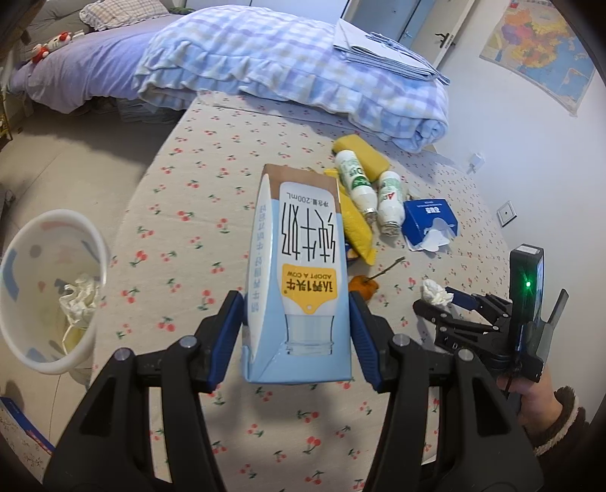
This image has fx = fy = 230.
Say which is nearer to the lens: the milk carton near x=299, y=265 or the white bin near x=94, y=234.
The milk carton
Width of the milk carton near x=299, y=265 please.
4.9 cm
